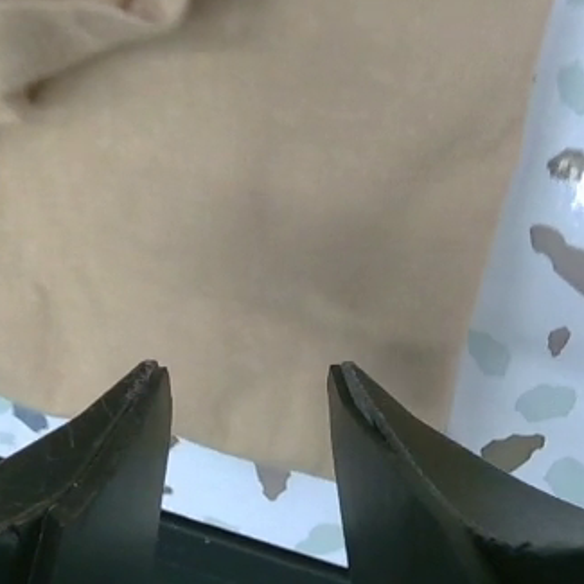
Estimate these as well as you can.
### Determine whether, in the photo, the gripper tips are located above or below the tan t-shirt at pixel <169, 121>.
Below.

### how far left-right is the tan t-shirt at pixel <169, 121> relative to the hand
Left: 2.0 cm.

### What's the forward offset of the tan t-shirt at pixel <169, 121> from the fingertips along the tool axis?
Around 6.8 cm.

